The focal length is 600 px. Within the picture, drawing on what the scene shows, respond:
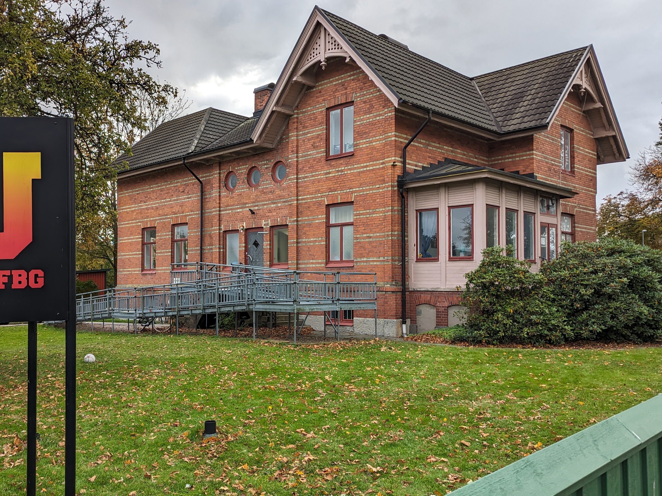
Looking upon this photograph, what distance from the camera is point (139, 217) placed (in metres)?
28.0

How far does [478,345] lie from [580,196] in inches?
451

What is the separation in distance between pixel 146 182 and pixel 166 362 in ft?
55.6

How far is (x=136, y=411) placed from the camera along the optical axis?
26.4 feet

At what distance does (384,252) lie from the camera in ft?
61.2

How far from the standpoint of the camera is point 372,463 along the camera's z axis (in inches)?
243

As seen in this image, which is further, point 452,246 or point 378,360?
point 452,246

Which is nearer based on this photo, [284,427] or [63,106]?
[284,427]

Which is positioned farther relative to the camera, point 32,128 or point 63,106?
point 63,106

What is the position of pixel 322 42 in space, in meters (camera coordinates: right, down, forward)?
(-0.29, -6.65, 19.54)

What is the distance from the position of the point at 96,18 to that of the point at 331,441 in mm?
10139

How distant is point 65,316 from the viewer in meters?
3.89

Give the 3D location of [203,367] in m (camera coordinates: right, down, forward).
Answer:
(-2.51, 2.35, 11.76)

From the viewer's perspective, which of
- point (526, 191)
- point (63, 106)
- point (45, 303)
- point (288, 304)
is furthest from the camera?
point (526, 191)

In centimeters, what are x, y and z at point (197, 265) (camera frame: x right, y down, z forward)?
(-548, 73, 2458)

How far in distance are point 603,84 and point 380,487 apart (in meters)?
21.6

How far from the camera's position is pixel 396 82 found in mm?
18711

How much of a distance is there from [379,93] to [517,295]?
7575 millimetres

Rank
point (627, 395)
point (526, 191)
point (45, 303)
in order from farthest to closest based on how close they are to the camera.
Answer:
point (526, 191) → point (627, 395) → point (45, 303)

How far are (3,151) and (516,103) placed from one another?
67.0ft

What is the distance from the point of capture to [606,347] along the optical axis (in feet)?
47.5

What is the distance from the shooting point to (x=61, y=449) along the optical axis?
6456mm

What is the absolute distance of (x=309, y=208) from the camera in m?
20.9
